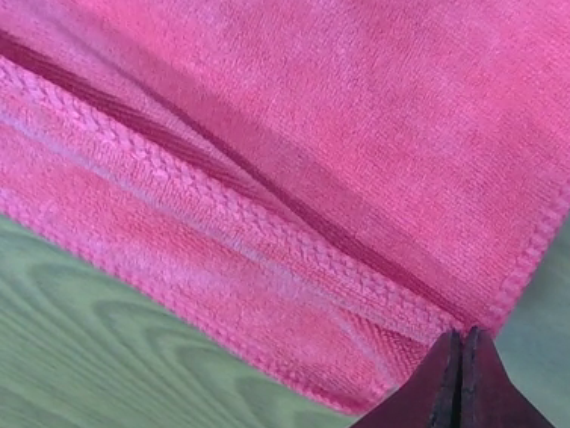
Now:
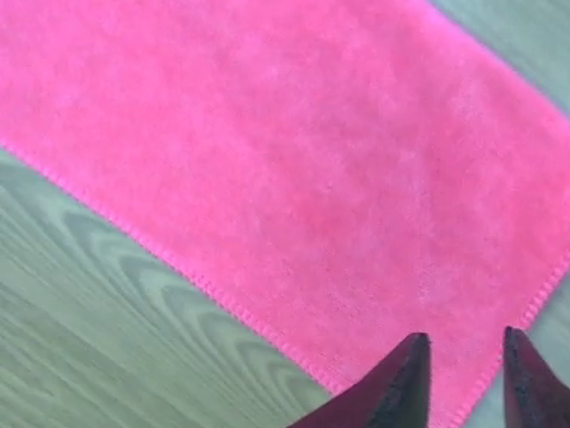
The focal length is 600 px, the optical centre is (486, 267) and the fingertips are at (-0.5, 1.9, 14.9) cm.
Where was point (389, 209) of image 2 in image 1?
[303, 94]
